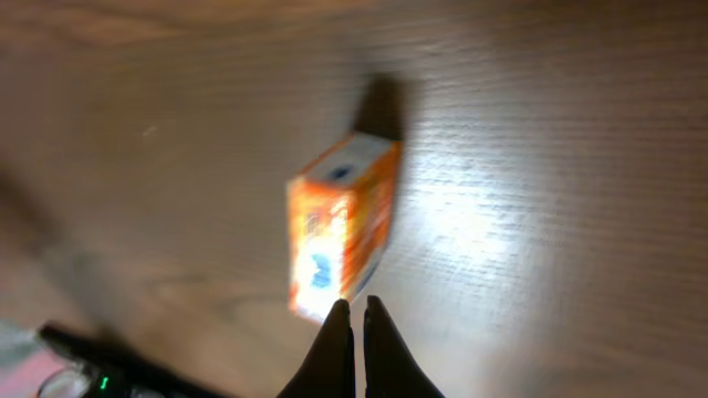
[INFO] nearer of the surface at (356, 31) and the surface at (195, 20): the surface at (356, 31)
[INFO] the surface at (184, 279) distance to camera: 31 cm
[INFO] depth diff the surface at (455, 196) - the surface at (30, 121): -11 cm
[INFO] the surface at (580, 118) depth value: 13 cm
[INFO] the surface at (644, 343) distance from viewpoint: 17 cm
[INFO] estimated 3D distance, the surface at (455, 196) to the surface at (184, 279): 25 cm
